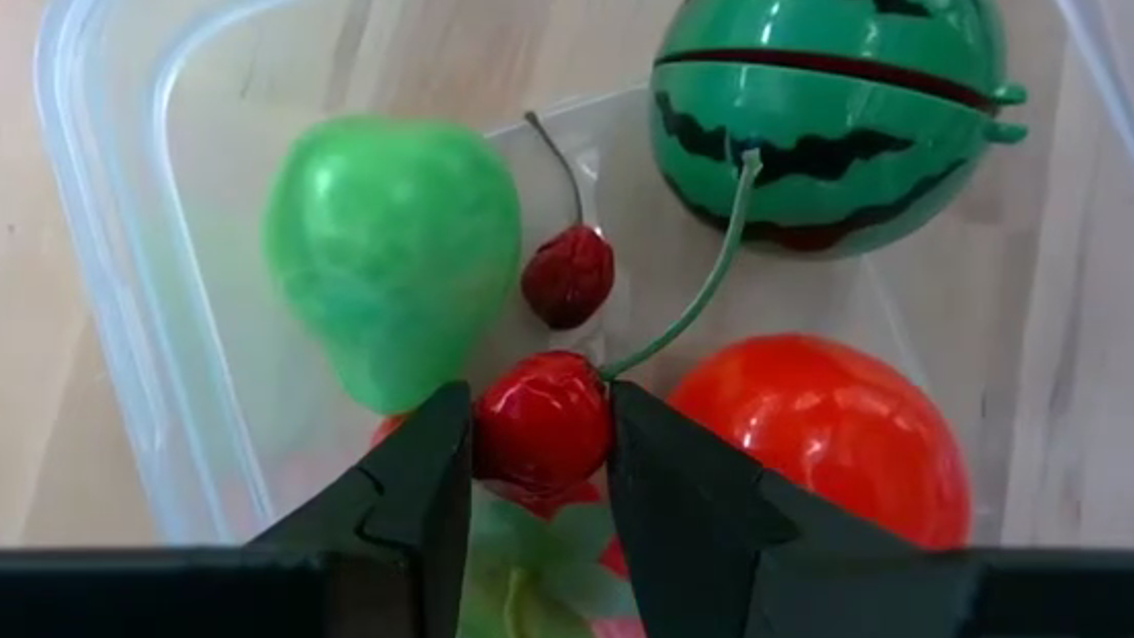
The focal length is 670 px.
**Question:** The gripper is over the striped watermelon ball and must go to the green fruit near <392, 257>. Which way across the image should it move, left or right?
[A] right [B] left
**Answer:** B

**Question:** If you convert top-origin pixel y to y-up coordinates using y' = height - y, which has the larger y', the green fruit near <392, 257> or the red cherry near <544, 419>?
[A] the green fruit [B] the red cherry
**Answer:** A

**Question:** To drag a cursor across this photo from the red cherry near <544, 419> to the red tomato-like fruit near <817, 429>, which way would you move the mouse, right or left?
[A] right [B] left
**Answer:** A

**Question:** If x were measured leftward from the right edge, which of the striped watermelon ball and the image centre would have the higher x, the centre or the object?
[A] the centre [B] the object
**Answer:** A

**Question:** Suppose the red tomato-like fruit near <817, 429> stays put and the green fruit near <392, 257> gets nudged away from it. Seen from the camera, does the green fruit near <392, 257> slide left or right?
[A] right [B] left
**Answer:** B

